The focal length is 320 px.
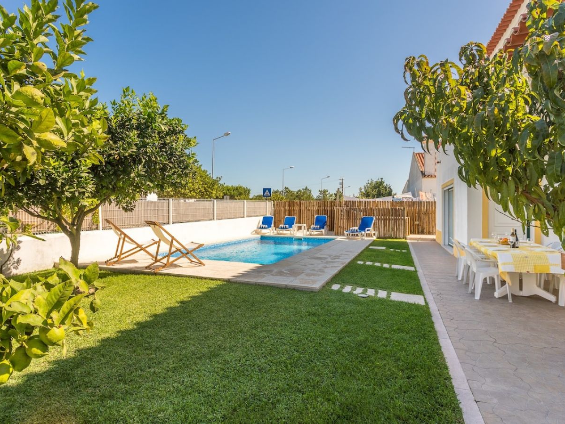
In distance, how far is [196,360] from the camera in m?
3.45

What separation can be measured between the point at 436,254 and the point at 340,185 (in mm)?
41789

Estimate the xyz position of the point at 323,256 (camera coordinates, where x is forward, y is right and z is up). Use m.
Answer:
(10.12, 1.30, -1.42)

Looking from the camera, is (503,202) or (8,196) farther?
(8,196)

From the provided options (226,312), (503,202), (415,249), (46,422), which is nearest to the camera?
(503,202)

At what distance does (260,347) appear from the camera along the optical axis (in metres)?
3.72

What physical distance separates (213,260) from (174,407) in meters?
7.79

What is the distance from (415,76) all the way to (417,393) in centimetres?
267

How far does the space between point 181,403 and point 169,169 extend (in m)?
4.67

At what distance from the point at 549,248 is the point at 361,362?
496 centimetres

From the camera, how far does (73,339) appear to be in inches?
160

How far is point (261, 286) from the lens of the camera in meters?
6.50

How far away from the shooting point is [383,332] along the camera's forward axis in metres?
4.18

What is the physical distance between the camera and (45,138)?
914mm

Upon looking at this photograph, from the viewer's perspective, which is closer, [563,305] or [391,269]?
[563,305]

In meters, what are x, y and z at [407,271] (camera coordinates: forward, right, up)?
(8.27, 3.25, -1.55)

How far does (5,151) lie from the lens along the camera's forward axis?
97 cm

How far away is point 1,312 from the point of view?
0.79 m

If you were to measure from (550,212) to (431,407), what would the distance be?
2.06 m

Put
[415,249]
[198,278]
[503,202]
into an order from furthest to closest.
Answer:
[415,249]
[198,278]
[503,202]

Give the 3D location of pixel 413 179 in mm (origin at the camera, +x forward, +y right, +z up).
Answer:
(33363, 13705, 3379)

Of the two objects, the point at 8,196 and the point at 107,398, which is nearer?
the point at 107,398

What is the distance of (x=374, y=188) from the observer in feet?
181
